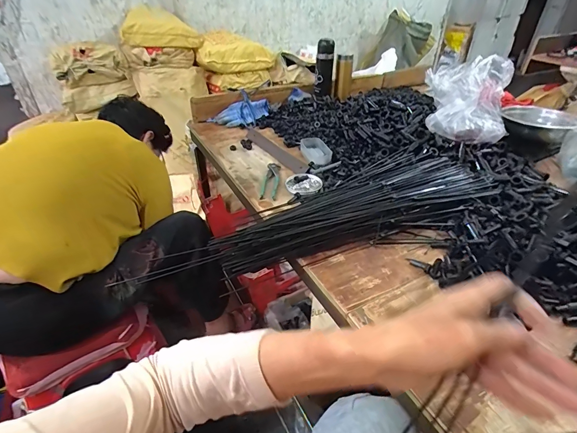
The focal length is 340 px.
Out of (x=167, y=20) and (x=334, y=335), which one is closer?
(x=334, y=335)

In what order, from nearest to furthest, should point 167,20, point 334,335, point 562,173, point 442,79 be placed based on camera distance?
point 334,335
point 562,173
point 442,79
point 167,20

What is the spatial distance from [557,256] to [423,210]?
0.766ft

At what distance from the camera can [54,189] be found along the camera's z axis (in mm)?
718

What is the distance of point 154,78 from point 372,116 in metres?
1.465

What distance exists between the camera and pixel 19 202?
0.699 m

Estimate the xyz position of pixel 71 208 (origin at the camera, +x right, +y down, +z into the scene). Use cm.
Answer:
(-47.5, -1.7, 74.4)

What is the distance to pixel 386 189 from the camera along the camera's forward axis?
0.732m

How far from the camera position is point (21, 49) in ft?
6.634

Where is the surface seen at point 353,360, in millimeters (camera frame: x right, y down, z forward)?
(48, 107, 255)

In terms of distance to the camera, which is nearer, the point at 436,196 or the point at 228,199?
the point at 436,196

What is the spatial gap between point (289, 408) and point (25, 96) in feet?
7.824

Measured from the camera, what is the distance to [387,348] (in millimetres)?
242

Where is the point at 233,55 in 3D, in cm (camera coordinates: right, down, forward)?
(-31.8, -93.9, 198.5)

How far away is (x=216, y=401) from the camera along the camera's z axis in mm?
327

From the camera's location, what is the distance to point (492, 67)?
35.82 inches

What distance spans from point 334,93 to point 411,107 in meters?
0.294

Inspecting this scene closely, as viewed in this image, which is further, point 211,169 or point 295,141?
point 211,169

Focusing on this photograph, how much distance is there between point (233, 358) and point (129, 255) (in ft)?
1.935

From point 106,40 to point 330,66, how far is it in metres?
1.915

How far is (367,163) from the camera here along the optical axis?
898 mm

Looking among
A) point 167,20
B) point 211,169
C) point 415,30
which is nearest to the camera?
point 211,169

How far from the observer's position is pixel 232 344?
0.329 m
